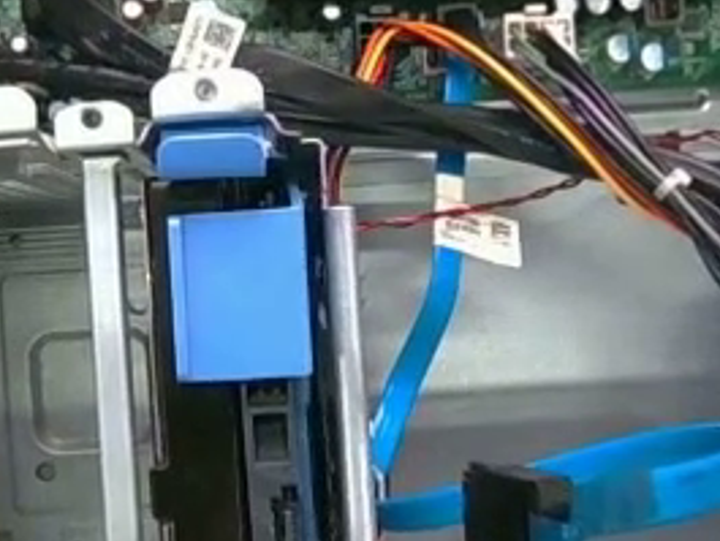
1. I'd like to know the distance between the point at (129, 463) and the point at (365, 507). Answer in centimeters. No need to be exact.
About 4 cm.
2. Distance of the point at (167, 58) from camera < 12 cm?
no
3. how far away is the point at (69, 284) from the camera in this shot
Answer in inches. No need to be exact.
Around 12 in.
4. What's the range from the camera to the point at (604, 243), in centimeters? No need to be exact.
Close to 34 cm.
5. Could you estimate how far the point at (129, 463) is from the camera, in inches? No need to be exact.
It's roughly 7 in from the lens.
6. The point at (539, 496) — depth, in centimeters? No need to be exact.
It's roughly 19 cm from the lens.
